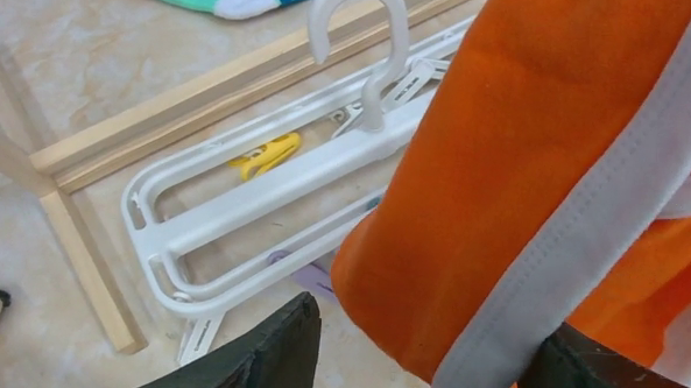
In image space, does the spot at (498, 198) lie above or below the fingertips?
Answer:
Above.
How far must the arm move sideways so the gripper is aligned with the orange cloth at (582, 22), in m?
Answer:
Right by 0.033 meters.
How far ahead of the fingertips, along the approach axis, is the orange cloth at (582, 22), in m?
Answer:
About 0.015 meters.
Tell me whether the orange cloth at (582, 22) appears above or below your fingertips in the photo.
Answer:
Above.
